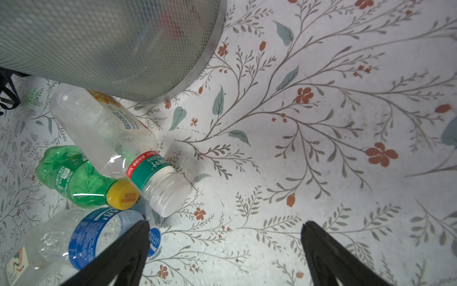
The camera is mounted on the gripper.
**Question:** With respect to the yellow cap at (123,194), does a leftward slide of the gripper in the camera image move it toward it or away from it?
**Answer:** Toward it.

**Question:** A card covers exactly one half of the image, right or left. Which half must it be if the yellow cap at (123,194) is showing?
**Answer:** Right.

